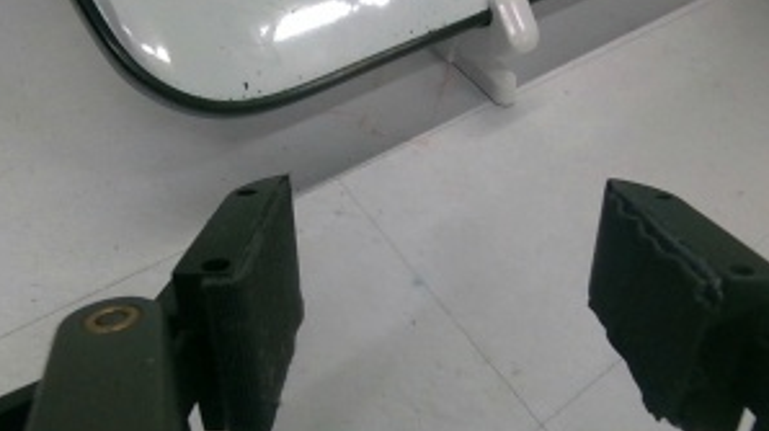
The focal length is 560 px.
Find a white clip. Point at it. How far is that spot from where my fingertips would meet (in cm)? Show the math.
Where the fingertips would meet: pixel (437, 249), depth ≈ 10.8 cm
White clip: pixel (507, 40), depth ≈ 17.5 cm
Ahead = object depth − fingertip depth = 17.5 − 10.8 = 6.7 cm
Right of the fingertips ≈ 2.5 cm
Down from the fingertips ≈ -6.9 cm
Straight-line distance = √(ahead² + right² + down²) = √(6.7² + 2.5² + (-6.9)²) = 9.9 cm
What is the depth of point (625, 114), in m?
0.206
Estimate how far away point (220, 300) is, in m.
0.075
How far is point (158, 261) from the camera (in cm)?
15.2
